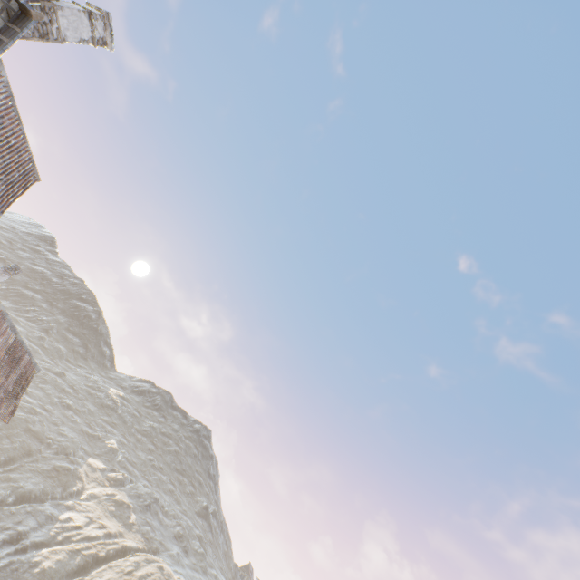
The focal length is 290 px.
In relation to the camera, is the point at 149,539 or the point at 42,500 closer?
the point at 42,500

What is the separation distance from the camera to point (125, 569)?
36.6 m

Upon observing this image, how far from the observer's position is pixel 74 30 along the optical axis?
12.8 meters

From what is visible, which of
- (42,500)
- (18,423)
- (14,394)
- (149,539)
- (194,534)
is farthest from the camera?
(194,534)

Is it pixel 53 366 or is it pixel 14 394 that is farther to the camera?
pixel 53 366

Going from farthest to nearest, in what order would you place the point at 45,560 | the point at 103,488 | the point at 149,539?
the point at 103,488, the point at 149,539, the point at 45,560

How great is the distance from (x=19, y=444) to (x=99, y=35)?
52.9 m

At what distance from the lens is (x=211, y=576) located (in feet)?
192

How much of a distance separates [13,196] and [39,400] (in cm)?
6121

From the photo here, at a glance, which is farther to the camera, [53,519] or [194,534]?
[194,534]

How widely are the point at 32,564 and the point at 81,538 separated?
8337mm

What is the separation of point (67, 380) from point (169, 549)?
47135 mm

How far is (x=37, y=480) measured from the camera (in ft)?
128

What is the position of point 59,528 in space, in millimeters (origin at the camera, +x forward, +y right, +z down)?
(35219, -28010, 29000)

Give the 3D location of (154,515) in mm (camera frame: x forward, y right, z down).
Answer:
(56281, -26294, 43706)

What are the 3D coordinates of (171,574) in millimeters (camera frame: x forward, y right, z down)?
(41688, -17001, 40841)

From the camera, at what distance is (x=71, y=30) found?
12672mm

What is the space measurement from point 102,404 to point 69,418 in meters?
20.3

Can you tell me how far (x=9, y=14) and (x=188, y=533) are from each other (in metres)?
84.2

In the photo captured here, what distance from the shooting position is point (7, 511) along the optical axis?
105ft

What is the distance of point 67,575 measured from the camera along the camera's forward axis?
1233 inches

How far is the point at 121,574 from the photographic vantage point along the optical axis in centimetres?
3562

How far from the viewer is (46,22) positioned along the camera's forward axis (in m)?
11.9
